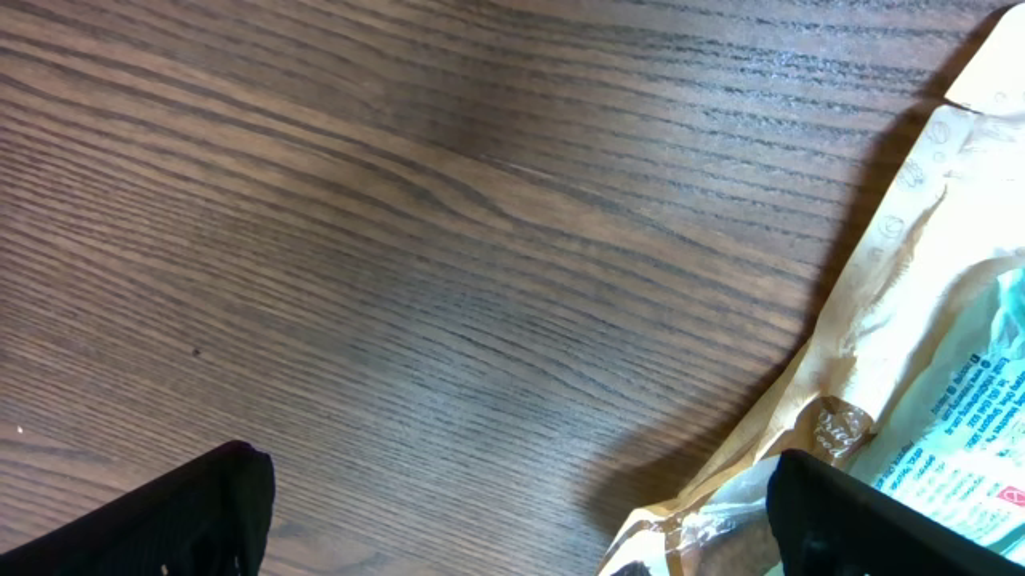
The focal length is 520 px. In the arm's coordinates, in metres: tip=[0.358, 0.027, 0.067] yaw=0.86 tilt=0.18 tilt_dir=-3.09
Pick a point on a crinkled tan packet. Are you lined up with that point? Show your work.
Crinkled tan packet: at (945, 234)
Going straight down, the gripper lands at: (541, 322)
Offset right in the image ~ 0.107 m
Offset up in the image ~ 0.034 m
Image right, in the arm's axes = (cos(yaw), sin(yaw)) = (cos(0.86), sin(0.86)) = (0.652, 0.758)
Image up, in the arm's axes = (-sin(yaw), cos(yaw)) = (-0.758, 0.652)
Move = offset right * image right + offset up * image up = 0.107 * (0.652, 0.758) + 0.034 * (-0.758, 0.652) = (0.044, 0.103) m
Target = tip + move = (0.358, 0.027) + (0.044, 0.103) = (0.402, 0.130) m
Length of the move = sqrt(0.044**2 + 0.103**2) = 0.112 m
Lined up (within 0.02 m)? 0.112 >= 0.02, so no
